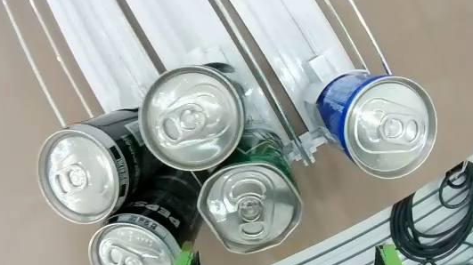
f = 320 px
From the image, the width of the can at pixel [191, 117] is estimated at 0.05 m.
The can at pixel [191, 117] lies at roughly 0.15 m from the camera.
